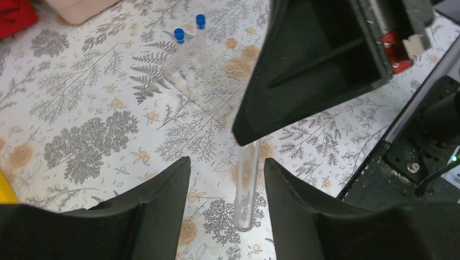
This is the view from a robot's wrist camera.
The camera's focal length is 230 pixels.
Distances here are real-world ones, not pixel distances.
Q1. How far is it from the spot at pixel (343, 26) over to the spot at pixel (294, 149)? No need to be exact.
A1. approximately 24 centimetres

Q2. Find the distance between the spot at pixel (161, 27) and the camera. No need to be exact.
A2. approximately 41 centimetres

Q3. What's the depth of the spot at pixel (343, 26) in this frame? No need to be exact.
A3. approximately 11 centimetres

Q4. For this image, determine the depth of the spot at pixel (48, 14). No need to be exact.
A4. approximately 41 centimetres

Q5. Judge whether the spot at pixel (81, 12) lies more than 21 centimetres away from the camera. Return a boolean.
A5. true

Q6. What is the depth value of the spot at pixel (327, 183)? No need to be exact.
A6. approximately 32 centimetres

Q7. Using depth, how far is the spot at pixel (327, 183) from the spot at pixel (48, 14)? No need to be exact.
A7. approximately 54 centimetres

